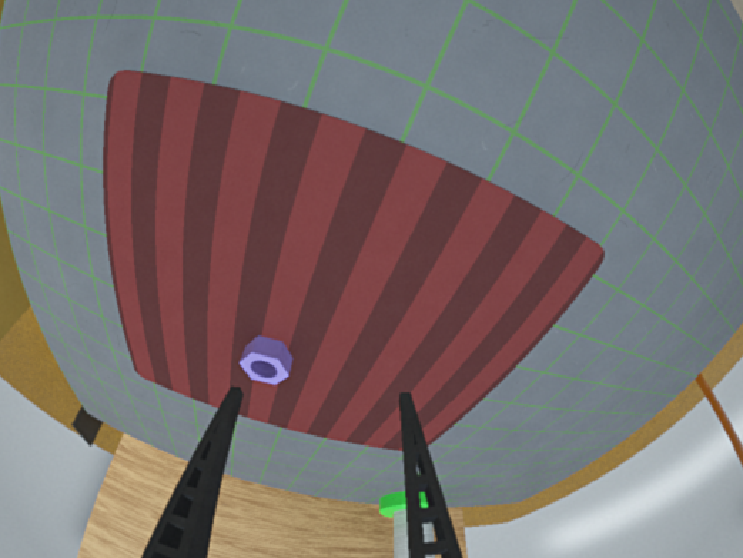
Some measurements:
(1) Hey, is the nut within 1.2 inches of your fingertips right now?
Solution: no
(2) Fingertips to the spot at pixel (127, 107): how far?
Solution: 6.0 inches
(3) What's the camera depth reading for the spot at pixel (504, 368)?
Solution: 7.3 inches
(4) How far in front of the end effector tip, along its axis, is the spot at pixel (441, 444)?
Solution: 2.1 inches
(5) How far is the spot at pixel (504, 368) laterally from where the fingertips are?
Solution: right: 4.3 inches
